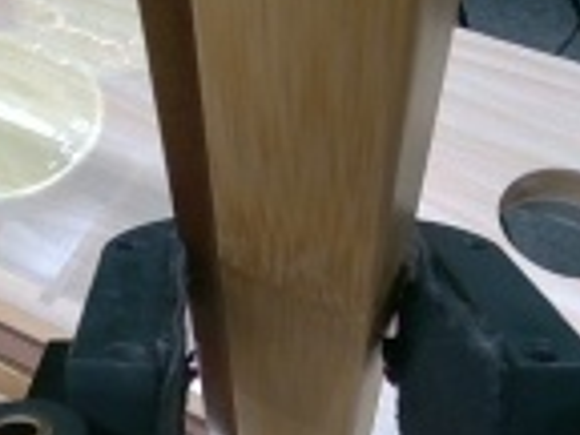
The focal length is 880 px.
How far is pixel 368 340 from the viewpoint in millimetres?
96

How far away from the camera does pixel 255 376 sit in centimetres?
11.4

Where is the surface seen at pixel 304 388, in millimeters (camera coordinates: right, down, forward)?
(2, 21, 109)

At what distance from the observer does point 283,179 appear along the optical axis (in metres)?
0.080

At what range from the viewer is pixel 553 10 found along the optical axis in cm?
141.4

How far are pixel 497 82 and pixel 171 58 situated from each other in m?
0.304

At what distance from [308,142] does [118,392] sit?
0.026m

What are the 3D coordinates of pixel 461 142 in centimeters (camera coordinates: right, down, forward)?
(6.4, -2.8, 33.8)

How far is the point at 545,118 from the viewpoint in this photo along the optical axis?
349mm

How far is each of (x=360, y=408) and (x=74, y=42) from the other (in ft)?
0.991

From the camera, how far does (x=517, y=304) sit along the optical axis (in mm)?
84

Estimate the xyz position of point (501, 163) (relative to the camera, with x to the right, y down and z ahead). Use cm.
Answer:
(7.7, -2.0, 33.2)

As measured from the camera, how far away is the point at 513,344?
0.249 ft

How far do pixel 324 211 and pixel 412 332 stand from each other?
0.020m

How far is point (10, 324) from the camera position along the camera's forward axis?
0.589ft

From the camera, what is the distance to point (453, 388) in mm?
83

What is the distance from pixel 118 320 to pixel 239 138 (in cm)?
1.9
